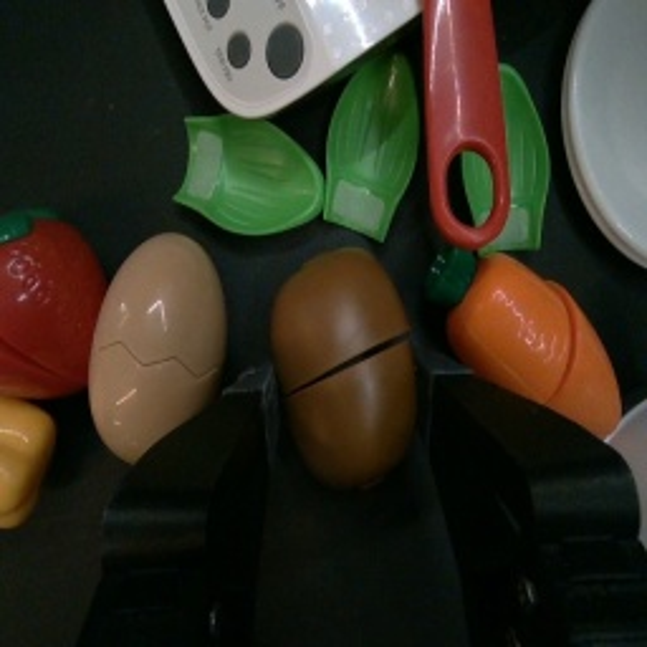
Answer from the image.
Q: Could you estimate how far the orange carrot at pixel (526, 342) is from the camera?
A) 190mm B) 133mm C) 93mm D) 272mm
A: B)
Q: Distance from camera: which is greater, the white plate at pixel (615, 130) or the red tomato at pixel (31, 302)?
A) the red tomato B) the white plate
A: B)
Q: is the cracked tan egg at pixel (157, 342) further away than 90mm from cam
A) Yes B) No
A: A)
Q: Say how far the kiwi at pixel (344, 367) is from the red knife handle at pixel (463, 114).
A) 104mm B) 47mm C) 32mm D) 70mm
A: D)
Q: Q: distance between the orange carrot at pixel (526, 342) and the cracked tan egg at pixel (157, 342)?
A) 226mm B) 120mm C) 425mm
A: B)
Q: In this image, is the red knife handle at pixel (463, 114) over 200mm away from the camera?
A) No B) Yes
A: A)
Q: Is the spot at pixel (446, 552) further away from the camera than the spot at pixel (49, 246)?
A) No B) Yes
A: B)
